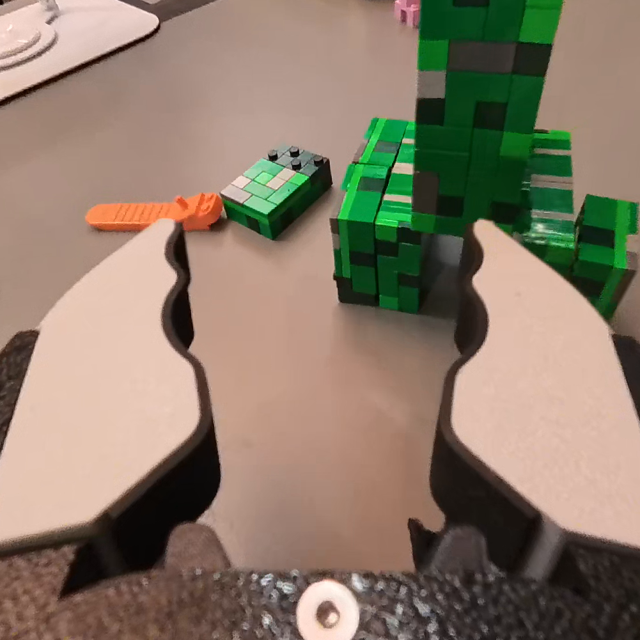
[INFO] distant one of the white book stand near <0, 49>, the spot at pixel <265, 161>: The white book stand near <0, 49>
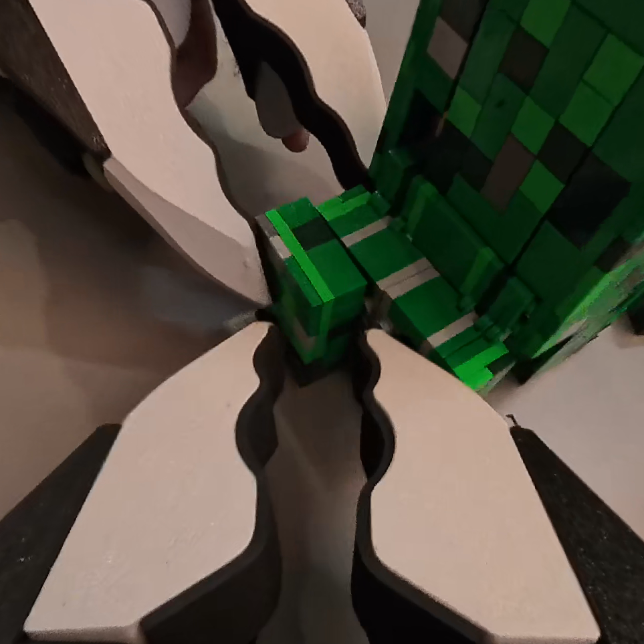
[INFO] distant one of the spot at pixel <122, 213>, the spot at pixel <40, 477>: The spot at pixel <122, 213>
